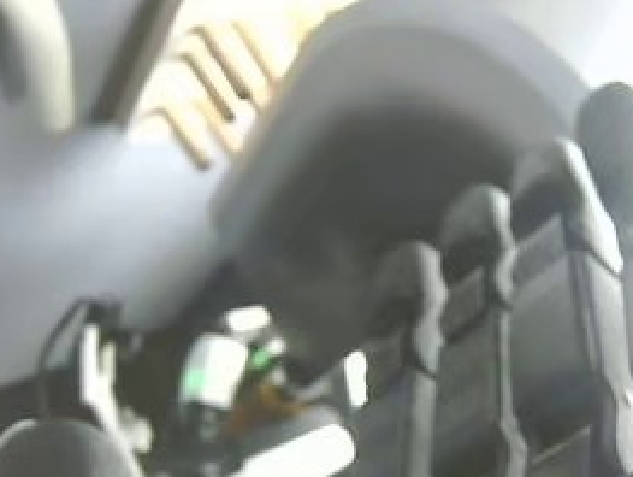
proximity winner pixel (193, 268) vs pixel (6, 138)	pixel (6, 138)
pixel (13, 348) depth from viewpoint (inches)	28.0
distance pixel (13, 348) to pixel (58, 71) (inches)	17.0
